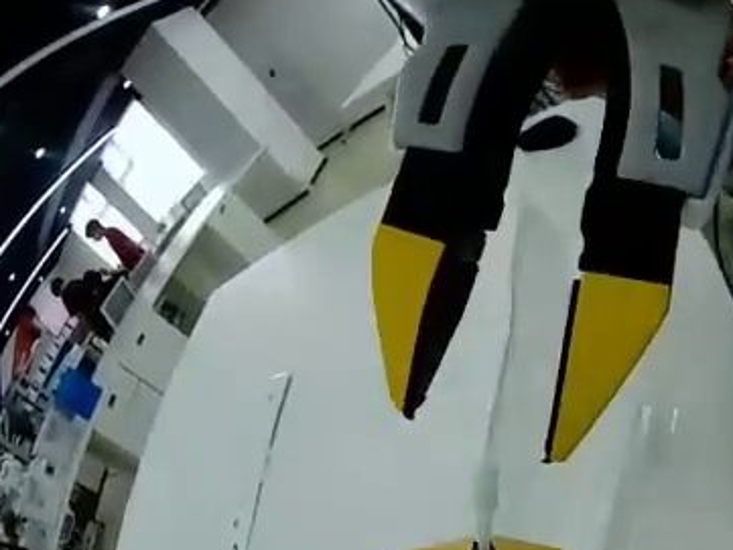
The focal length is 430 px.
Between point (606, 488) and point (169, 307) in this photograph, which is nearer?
point (606, 488)

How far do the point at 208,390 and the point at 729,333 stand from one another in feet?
2.956

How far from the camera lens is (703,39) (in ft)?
0.240

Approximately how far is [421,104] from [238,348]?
2.748ft

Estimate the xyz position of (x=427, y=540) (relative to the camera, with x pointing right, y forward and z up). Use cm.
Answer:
(4.2, 31.8, -22.6)

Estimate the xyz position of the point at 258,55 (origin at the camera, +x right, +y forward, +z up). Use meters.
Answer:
(-1.460, 4.743, 2.688)

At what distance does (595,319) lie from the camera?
91 millimetres

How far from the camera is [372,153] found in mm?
3984

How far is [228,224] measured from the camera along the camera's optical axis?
3354mm

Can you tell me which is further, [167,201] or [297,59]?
[167,201]

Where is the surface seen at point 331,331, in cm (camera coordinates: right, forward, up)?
(-5.3, 65.5, -8.5)

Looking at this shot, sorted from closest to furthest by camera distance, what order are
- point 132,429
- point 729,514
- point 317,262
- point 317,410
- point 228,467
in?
point 729,514 → point 317,410 → point 228,467 → point 317,262 → point 132,429

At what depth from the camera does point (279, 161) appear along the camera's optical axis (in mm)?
4449

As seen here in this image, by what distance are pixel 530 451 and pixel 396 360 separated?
0.828 feet

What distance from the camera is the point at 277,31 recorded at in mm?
4507

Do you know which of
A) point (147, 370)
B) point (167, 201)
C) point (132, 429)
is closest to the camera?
point (132, 429)

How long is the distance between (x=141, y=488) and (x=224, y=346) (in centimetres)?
41.0

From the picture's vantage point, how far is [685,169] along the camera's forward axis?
0.080m

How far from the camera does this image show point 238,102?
4.282 m

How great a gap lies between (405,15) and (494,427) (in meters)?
0.831

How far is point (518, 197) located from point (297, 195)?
4.223 m

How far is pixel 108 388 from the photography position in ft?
7.567

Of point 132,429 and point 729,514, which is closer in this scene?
point 729,514
